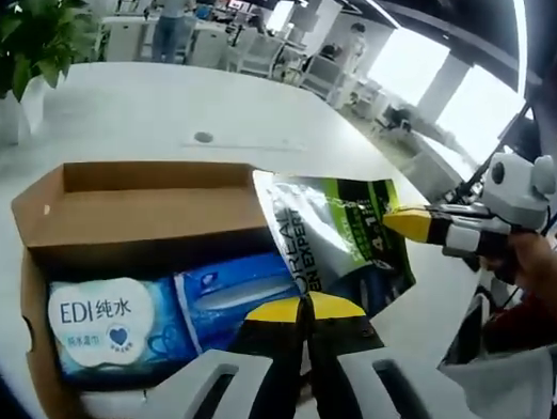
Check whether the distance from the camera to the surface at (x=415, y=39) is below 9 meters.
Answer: yep
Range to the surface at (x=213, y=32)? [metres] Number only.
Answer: 2.17
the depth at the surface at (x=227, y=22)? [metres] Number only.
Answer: 3.87
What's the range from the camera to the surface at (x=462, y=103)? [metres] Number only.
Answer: 3.09
